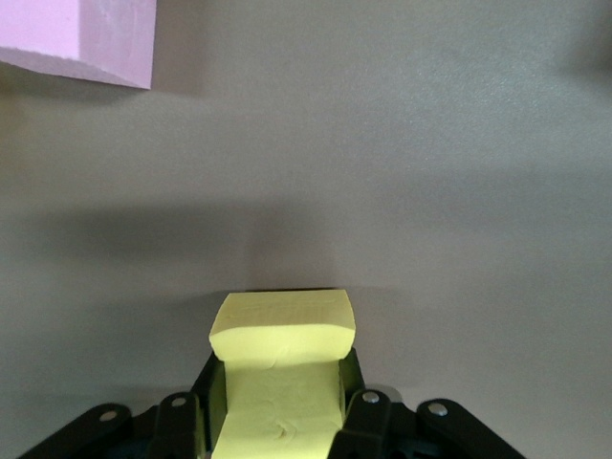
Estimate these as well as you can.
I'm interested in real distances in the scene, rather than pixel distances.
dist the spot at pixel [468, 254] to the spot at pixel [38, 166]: 242 mm
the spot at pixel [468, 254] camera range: 203 mm
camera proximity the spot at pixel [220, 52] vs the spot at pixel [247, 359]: the spot at pixel [247, 359]
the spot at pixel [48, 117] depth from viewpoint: 198 mm
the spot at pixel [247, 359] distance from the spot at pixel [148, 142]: 128 mm
